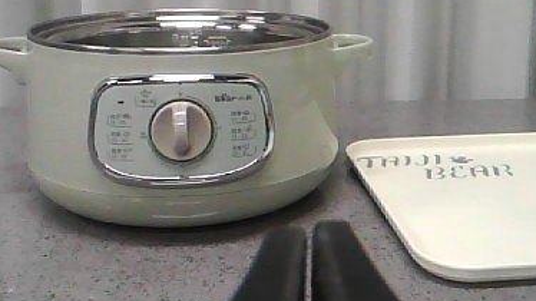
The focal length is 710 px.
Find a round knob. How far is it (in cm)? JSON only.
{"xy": [182, 131], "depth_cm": 44.2}
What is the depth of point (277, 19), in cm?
65.4
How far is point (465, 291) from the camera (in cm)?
42.4
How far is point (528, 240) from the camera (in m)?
0.482
